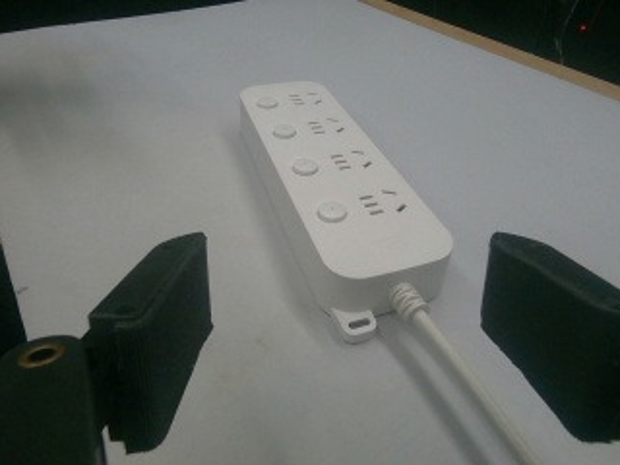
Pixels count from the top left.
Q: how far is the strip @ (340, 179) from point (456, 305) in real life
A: 9.1 centimetres
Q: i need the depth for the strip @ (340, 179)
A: 23.6 centimetres
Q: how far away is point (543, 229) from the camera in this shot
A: 26.7 centimetres
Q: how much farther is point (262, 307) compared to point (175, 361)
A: 13.3 centimetres
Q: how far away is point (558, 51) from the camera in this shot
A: 190.0 centimetres
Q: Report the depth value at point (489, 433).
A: 17.0 centimetres
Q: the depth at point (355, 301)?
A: 19.2 centimetres
